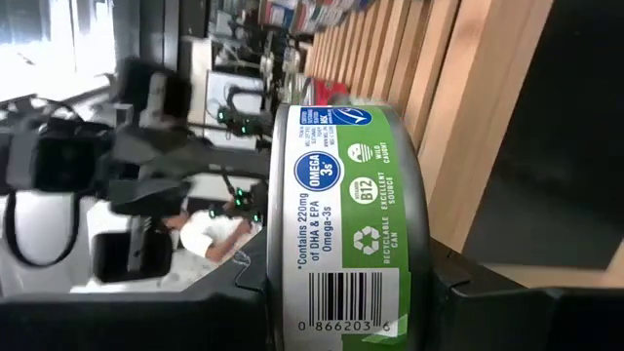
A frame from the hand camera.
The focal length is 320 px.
- The surface at (494, 329) vs the surface at (287, 278), which is nearer the lens?
- The surface at (494, 329).
- Work out how far the surface at (462, 192) is from the camera's viewpoint.
- 14.8 cm.
- What depth would a depth sensor at the camera report for the surface at (178, 96)?
- 28.6 cm.
- Find the distance between the surface at (321, 269) and the camera.
- 6.8 cm.
